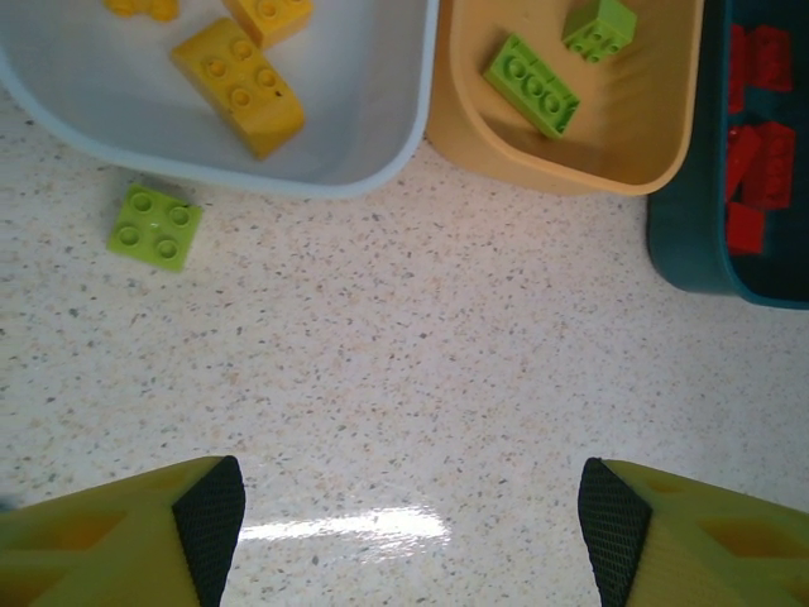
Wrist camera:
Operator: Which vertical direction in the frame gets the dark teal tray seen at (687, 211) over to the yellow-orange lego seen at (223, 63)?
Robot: Up
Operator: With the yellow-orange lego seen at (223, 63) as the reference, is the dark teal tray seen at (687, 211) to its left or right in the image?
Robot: Right
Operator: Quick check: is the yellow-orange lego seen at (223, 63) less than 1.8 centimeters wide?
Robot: No
